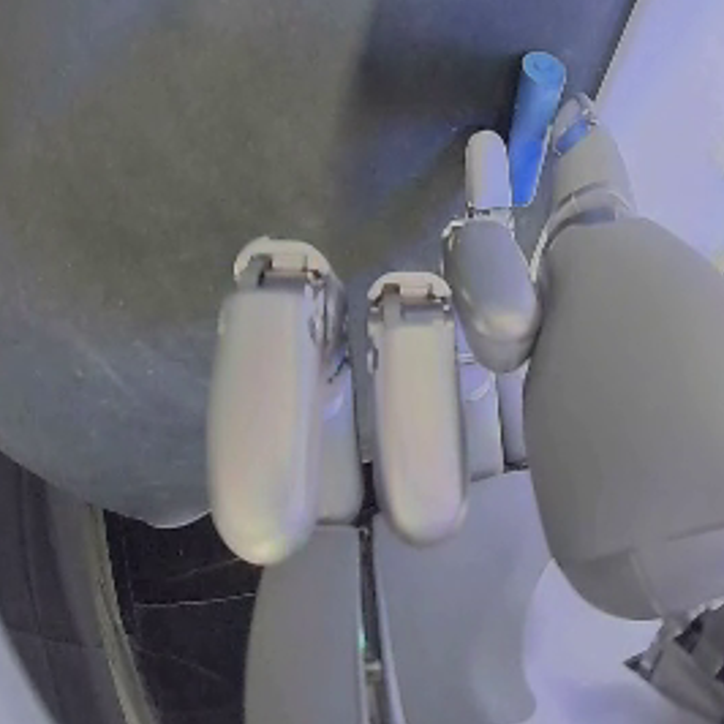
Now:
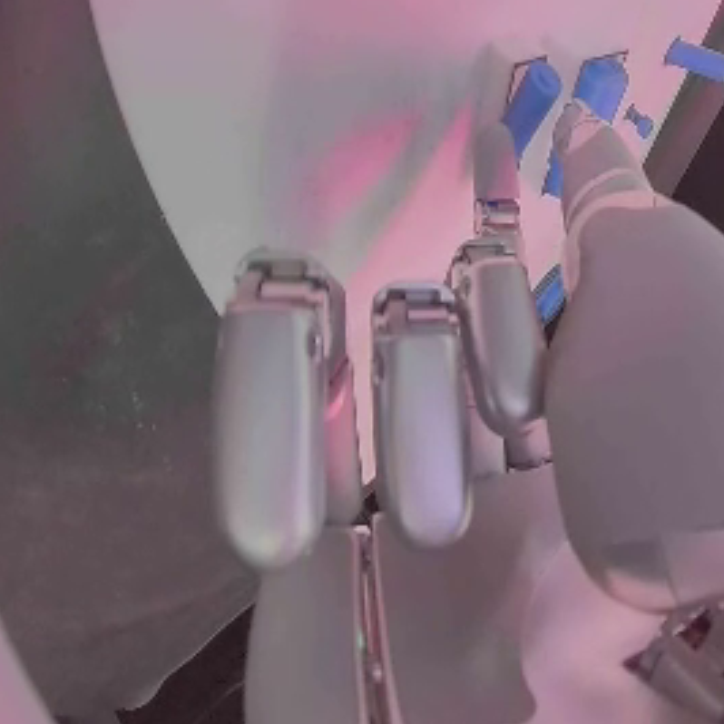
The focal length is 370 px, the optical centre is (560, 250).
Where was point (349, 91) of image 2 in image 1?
[717, 59]
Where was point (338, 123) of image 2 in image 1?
[703, 74]
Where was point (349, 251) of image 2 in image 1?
[652, 164]
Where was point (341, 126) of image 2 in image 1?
[703, 77]
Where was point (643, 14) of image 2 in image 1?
out of view
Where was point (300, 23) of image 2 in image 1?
out of view
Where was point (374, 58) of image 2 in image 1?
out of view
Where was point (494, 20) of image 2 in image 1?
out of view
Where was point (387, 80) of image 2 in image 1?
out of view
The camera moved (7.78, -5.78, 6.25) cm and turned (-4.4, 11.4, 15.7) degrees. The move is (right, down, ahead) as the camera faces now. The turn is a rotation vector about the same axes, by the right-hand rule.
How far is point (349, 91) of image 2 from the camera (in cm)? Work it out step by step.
Match in image 1: (717, 59)
Lens distortion: too large to triangulate
Depth ≈ 9.1 cm
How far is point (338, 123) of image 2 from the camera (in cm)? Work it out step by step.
Match in image 1: (703, 74)
Lens distortion: too large to triangulate
Depth ≈ 9.4 cm
